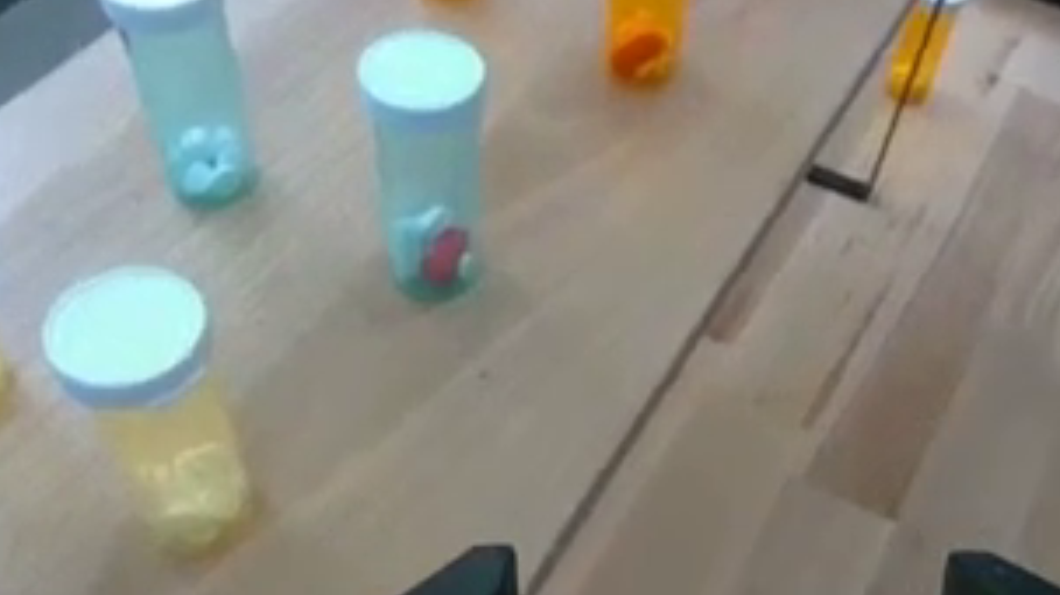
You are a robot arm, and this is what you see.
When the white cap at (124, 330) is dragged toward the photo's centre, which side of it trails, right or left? Left.
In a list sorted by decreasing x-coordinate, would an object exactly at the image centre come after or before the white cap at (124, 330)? Before.
